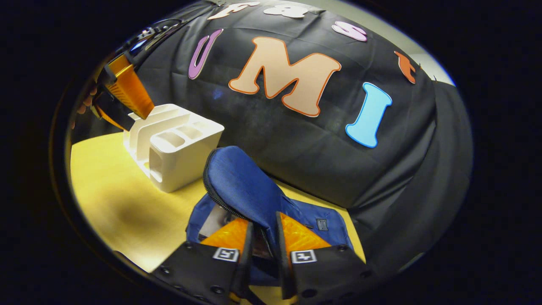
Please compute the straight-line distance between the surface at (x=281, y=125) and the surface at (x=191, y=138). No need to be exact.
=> I'd say 0.32m.
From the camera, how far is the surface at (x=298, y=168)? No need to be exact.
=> It's roughly 0.55m from the lens.
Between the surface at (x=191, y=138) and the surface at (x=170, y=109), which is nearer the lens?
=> The surface at (x=191, y=138) is in front.
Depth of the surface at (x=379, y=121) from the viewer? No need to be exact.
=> Around 0.40m.
